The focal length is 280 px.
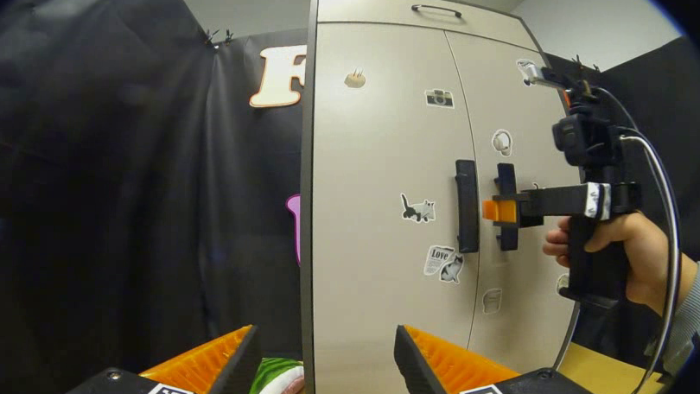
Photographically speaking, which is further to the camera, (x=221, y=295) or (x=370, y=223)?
(x=221, y=295)

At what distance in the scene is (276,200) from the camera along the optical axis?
0.799m

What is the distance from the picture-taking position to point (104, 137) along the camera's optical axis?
1.190 ft

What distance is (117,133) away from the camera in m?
0.401

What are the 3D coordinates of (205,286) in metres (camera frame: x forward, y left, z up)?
(0.752, 0.459, -0.323)

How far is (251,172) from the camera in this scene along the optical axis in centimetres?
79.5

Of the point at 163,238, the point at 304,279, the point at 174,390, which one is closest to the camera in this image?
the point at 174,390

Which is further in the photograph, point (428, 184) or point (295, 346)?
point (295, 346)

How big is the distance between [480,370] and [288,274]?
2.514 feet

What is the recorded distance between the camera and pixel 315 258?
1.213ft

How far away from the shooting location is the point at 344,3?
438 millimetres

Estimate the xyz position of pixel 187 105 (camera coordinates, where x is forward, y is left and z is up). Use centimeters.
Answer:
(68.4, 48.1, 31.9)

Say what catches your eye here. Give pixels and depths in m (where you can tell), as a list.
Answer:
- small handle [445, 9]
- beige shoe cabinet [381, 239]: 0.377 m

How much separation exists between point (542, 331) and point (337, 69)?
2.172 ft

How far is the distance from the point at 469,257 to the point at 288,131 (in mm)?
658

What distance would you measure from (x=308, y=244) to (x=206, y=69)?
83.0cm

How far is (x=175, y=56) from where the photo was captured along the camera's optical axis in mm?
570

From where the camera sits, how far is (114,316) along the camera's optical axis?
35.4cm
